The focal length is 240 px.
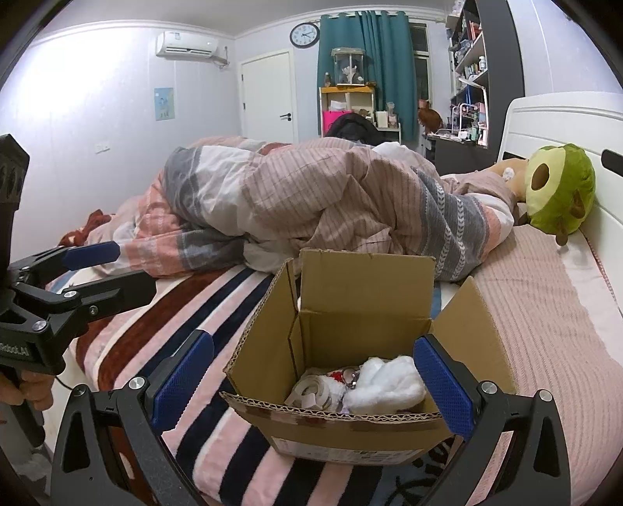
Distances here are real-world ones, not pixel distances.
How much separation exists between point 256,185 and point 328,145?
35.4 cm

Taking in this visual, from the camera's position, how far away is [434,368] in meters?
0.083

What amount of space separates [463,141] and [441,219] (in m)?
1.135

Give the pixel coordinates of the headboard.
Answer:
[565, 113]

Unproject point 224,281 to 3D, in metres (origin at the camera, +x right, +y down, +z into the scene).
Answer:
(-0.190, 0.036, 0.506)

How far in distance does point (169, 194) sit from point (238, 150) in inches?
9.09

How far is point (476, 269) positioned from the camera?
40.9 cm

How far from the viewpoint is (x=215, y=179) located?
485mm

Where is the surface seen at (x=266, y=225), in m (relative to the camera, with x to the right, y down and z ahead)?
(-0.087, -0.079, 0.461)

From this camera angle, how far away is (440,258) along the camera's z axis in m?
0.413

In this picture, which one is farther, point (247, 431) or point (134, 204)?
point (134, 204)

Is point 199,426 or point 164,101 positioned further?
point 164,101

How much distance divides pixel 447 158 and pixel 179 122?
275.8 cm

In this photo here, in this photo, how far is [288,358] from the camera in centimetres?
23.9

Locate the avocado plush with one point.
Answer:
[557, 190]

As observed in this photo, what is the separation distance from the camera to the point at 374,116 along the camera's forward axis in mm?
2246

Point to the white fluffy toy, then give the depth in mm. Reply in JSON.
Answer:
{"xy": [386, 383], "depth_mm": 198}

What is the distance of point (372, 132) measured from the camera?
1.801 meters

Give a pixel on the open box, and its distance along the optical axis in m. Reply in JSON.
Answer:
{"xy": [351, 311], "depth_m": 0.254}

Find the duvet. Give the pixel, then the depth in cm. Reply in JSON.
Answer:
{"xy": [331, 202], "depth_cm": 42.7}

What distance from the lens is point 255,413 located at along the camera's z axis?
4.55 inches

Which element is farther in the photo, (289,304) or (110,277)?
(289,304)
